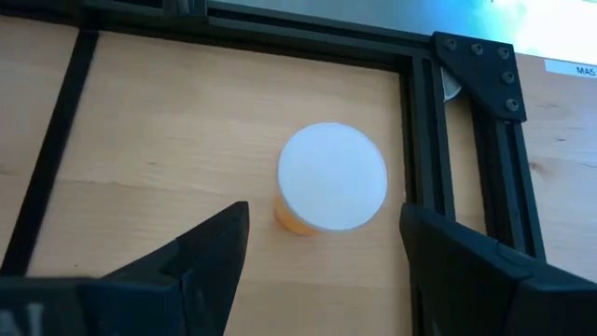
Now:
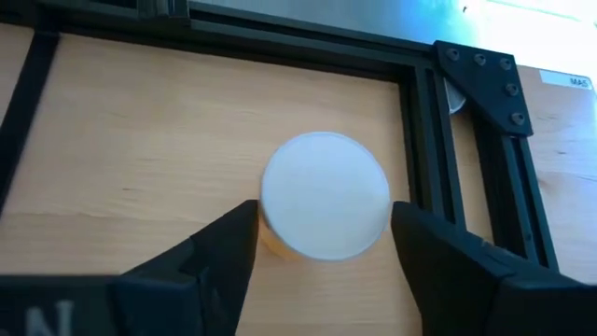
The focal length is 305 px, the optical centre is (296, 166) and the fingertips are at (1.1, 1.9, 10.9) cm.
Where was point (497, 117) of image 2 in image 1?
[492, 103]
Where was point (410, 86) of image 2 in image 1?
[409, 75]
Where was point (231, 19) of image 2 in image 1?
[244, 15]
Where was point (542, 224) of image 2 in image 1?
[529, 204]
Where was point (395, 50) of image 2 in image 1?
[394, 41]
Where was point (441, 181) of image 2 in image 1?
[432, 163]
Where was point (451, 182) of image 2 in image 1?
[442, 166]
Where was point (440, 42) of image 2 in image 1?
[439, 33]
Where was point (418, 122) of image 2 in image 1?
[414, 109]
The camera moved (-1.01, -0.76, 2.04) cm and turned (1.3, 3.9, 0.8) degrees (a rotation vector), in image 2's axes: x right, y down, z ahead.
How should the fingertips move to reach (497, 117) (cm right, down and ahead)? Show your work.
Match in image 1: (492, 103)
Lens distortion: small
Without the rotation = (492, 103) rotated by (-1.3, -3.9, -0.8) degrees = (462, 110)
Parallax in x = 462 - 497 = -35 px
Pixels from centre = 462 - 296 = 166 px
Depth = (focal length · move right - pixels from centre · move ahead) / parallax = (305 · (-1.01) - 166 · 2.04) / (-35) = (-308.05 - 338.64) / (-35) = -646.69 / (-35) = 18.5 cm
Right of the camera = (x - centre x) · depth / focal length = (497 - 296) · 18.5 / 305 = 12.2 cm
Down from the camera = (y - centre y) · depth / focal length = (117 - 166) · 18.5 / 305 = -3.0 cm
Offset = (right, down, depth) - fingertips = (12.2, -3.0, 18.5) - (1.1, 1.9, 10.9) = (11.1, -4.9, 7.6) cm
Is that point where the fingertips would close? no
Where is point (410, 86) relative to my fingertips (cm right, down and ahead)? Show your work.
Match in image 1: (409, 75)
Lens distortion: small
Without the rotation = (409, 75) rotated by (-1.3, -3.9, -0.8) degrees = (384, 83)
Parallax in x = 384 - 410 = -26 px
Pixels from centre = 384 - 296 = 88 px
Depth = (focal length · move right - pixels from centre · move ahead) / parallax = (305 · (-1.01) - 88 · 2.04) / (-26) = (-308.05 - 179.52) / (-26) = -487.57 / (-26) = 18.8 cm
Right of the camera = (x - centre x) · depth / focal length = (410 - 296) · 18.8 / 305 = 7.0 cm
Down from the camera = (y - centre y) · depth / focal length = (86 - 166) · 18.8 / 305 = -4.9 cm
Offset = (right, down, depth) - fingertips = (7.0, -4.9, 18.8) - (1.1, 1.9, 10.9) = (5.9, -6.8, 7.9) cm
Is that point where the fingertips would close? no
